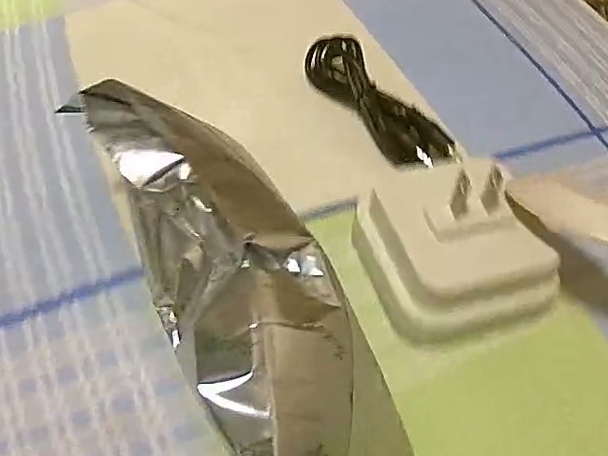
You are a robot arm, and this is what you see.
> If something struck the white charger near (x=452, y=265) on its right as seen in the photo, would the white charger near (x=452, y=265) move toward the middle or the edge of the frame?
the middle
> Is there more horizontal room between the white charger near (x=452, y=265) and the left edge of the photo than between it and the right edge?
yes
